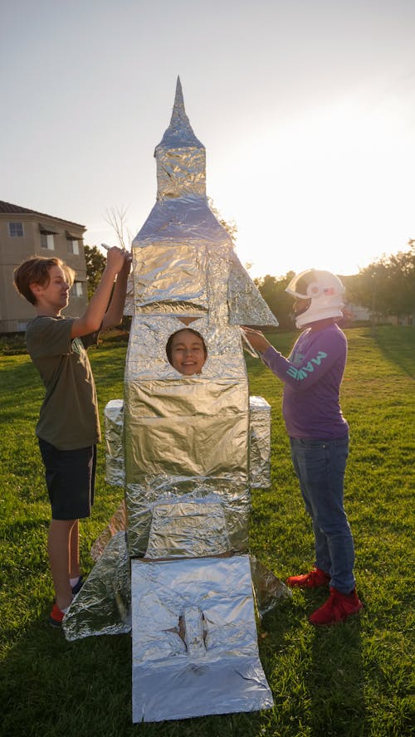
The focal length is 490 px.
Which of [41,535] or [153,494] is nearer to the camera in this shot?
[153,494]

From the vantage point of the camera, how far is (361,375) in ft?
42.9

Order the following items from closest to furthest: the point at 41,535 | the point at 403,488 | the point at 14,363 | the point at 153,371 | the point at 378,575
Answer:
the point at 153,371 < the point at 378,575 < the point at 41,535 < the point at 403,488 < the point at 14,363

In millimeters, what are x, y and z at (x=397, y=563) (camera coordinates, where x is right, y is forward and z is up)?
(1416, 3664, -1447)

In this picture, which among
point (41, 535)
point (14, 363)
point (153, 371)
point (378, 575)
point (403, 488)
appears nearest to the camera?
point (153, 371)

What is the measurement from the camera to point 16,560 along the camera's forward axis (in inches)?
147

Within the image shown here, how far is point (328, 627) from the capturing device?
296 centimetres

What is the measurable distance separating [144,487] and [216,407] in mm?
574

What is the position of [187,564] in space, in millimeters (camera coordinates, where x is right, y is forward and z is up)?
(-107, 2691, -1072)

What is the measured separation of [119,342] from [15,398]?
9.77 m

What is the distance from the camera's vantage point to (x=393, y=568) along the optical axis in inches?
141

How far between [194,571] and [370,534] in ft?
6.90

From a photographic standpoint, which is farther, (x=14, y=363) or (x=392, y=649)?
(x=14, y=363)

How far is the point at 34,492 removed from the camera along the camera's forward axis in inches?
205

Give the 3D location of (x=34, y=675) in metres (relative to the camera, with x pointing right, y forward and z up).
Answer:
(-0.91, 2.58, -1.61)

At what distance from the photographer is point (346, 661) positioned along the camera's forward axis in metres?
2.70

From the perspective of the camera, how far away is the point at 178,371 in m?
2.71

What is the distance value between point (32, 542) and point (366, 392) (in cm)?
832

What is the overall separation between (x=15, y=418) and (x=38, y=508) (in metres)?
4.06

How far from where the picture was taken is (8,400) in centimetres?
991

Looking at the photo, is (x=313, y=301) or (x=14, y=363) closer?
(x=313, y=301)

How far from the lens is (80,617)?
284 cm

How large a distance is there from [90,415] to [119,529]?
2.81ft
